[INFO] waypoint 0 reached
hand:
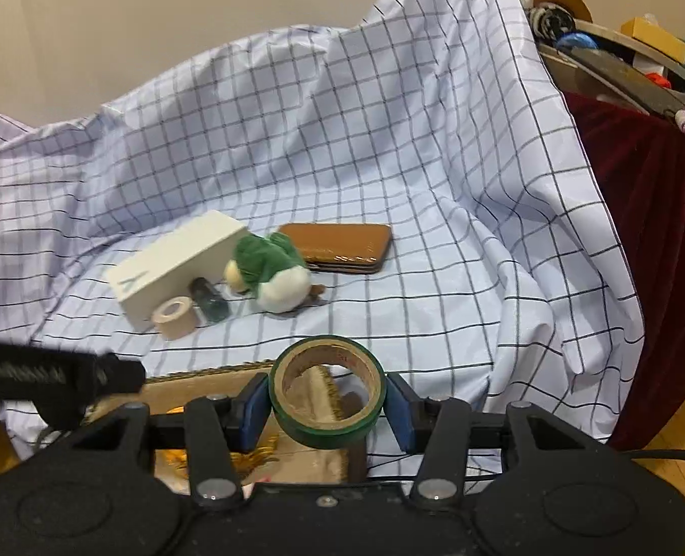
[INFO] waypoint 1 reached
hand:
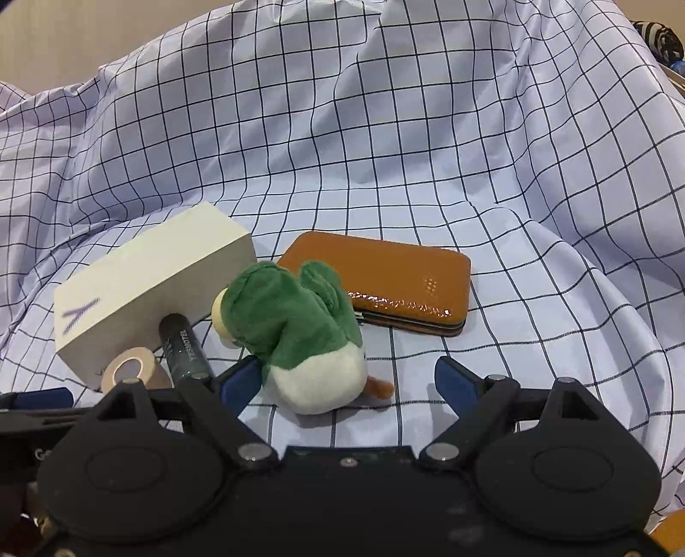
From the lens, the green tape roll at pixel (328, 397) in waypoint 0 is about 27 centimetres away.
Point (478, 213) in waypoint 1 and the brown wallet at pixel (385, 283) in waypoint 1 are 16 centimetres apart.
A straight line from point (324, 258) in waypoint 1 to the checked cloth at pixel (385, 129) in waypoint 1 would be 20 centimetres long.
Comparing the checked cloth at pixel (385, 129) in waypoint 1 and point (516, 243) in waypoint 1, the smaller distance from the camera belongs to point (516, 243) in waypoint 1.
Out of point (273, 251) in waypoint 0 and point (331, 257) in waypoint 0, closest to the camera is point (273, 251) in waypoint 0.
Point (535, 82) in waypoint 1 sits 28 centimetres from the camera.
